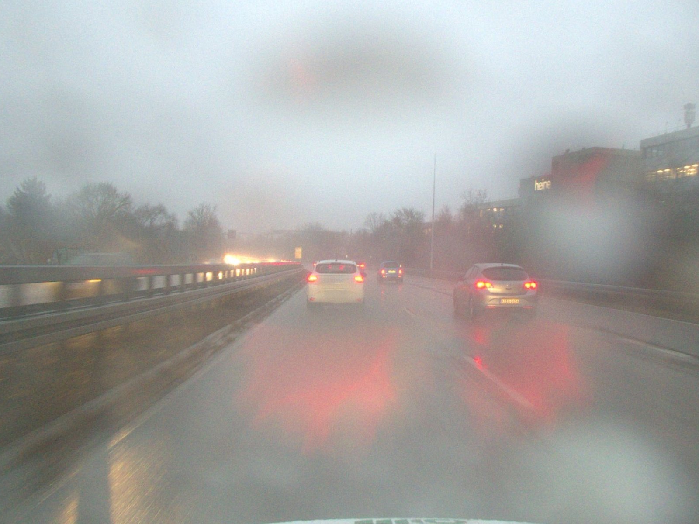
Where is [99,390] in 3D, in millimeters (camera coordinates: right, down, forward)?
(-2779, 1365, 7955)

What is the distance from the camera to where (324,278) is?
64.8 feet

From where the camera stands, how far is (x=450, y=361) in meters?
11.0

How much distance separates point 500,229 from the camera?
17752mm

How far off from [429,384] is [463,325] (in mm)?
9154

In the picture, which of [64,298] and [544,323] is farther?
[544,323]

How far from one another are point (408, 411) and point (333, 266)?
1267cm

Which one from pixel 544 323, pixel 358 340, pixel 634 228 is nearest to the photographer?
pixel 544 323

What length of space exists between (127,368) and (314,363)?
10.5 metres

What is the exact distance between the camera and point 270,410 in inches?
296

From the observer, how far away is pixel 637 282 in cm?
2915

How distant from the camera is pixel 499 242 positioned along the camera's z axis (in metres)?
17.8

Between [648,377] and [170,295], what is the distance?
9.42 m

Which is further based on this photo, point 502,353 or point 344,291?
point 344,291

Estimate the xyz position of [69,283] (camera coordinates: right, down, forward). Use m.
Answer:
(-3.54, 0.26, 9.05)

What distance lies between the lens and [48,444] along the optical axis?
230 inches

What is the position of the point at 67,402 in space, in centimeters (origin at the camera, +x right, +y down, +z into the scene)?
(-283, 134, 719)

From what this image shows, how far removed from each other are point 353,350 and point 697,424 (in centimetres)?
1357

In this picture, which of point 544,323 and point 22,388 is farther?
point 544,323

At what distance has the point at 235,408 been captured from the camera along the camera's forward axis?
7.38m

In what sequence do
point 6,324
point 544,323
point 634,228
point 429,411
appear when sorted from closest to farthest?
point 429,411 → point 6,324 → point 544,323 → point 634,228

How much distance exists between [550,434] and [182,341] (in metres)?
7.58

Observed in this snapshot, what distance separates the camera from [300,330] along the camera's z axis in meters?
19.6
